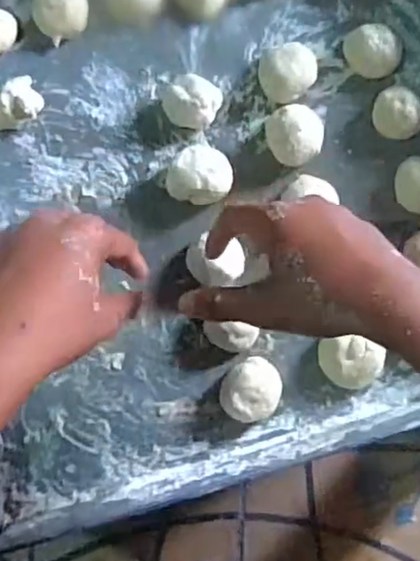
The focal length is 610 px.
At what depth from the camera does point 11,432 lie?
1.724 ft

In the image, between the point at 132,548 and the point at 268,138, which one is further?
the point at 132,548

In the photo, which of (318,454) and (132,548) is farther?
(132,548)

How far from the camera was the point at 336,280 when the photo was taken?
31.9 cm

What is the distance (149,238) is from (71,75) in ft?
0.516

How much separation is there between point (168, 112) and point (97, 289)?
218mm

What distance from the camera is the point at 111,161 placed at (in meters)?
0.532

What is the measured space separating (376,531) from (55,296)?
65.0cm

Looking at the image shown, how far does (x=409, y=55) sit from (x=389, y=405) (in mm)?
314

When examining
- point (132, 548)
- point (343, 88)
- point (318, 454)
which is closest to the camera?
point (318, 454)

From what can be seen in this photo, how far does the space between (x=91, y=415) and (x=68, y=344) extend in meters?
0.181

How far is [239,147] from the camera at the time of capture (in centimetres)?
53.2

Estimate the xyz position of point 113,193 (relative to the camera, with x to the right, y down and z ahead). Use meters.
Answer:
(-0.081, -0.076, 0.533)

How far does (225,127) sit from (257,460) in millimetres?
278

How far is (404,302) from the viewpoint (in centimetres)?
30.5

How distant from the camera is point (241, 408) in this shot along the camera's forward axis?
50.3cm

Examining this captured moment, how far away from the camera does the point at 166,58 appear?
52.9cm

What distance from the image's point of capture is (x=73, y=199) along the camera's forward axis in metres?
0.532

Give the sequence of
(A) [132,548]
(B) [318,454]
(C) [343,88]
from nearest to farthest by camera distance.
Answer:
(B) [318,454] → (C) [343,88] → (A) [132,548]

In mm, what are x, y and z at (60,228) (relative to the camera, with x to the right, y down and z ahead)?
(-85, -32, 368)

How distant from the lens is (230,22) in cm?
52.2

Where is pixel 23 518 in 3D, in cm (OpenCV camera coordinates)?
(-14.1, 18.1, 52.2)
